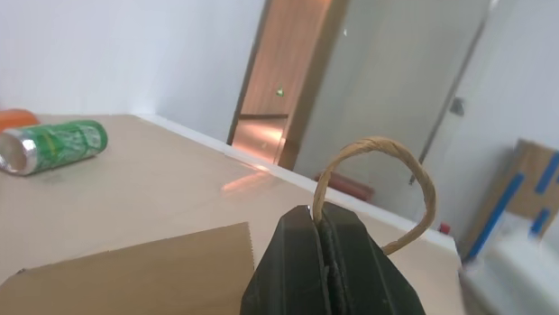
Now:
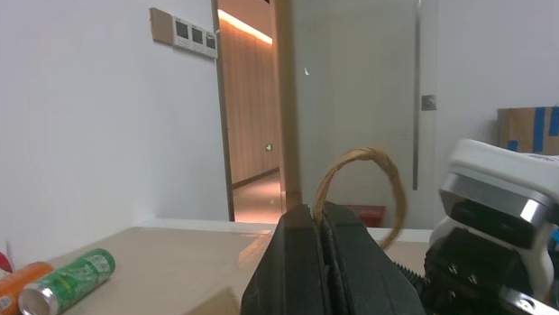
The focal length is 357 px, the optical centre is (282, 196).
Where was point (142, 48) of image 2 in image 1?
out of view
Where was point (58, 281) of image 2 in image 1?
[43, 137]
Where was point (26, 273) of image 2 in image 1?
[10, 116]
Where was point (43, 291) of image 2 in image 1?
[24, 143]
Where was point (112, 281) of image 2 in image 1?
[99, 159]
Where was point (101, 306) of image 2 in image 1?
[81, 181]
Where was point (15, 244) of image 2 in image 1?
[4, 81]
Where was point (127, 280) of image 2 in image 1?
[114, 164]
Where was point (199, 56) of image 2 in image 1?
out of view
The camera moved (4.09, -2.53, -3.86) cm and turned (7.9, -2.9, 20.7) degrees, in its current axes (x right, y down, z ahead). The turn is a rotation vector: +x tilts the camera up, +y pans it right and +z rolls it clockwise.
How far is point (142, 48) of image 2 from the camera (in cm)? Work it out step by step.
In image 1: out of view, so can't triangulate
Depth by eye ≈ 93.1 cm
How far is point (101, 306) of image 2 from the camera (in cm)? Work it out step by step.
In image 1: (81, 181)
Lens distortion: small
Corrected for the turn = (81, 181) rotated by (-7.9, 2.9, -20.7) degrees = (117, 297)
Disparity in x = 117 - 101 = 16 px
Pixels from centre = 117 - 282 = -165 px
Depth = (focal length * move right - pixels from centre * move ahead) / disparity = (357 * 4.09 - (-165) * (-3.86)) / 16 = (1460.13 - 636.9) / 16 = 823.23 / 16 = 51.5 cm
